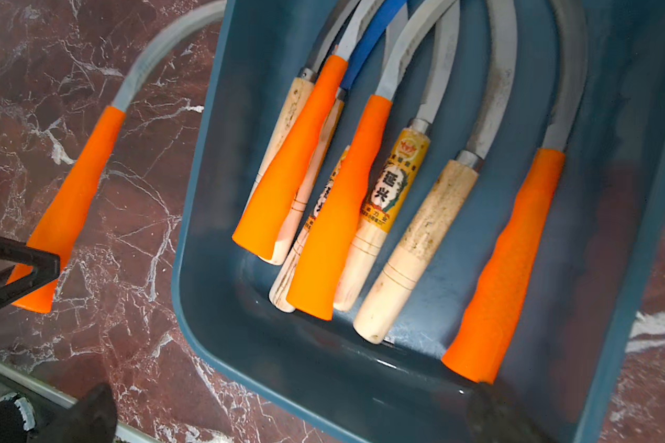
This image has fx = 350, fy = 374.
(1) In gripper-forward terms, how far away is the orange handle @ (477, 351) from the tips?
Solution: Approx. 98 millimeters.
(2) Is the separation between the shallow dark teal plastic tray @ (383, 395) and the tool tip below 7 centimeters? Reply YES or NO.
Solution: NO.
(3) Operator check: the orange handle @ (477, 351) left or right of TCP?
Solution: Right.
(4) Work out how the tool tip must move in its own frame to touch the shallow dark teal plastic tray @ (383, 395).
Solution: Right: 62 millimeters, down: 126 millimeters, forward: 95 millimeters.
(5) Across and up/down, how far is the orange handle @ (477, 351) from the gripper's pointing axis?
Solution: Right: 118 millimeters, down: 92 millimeters.
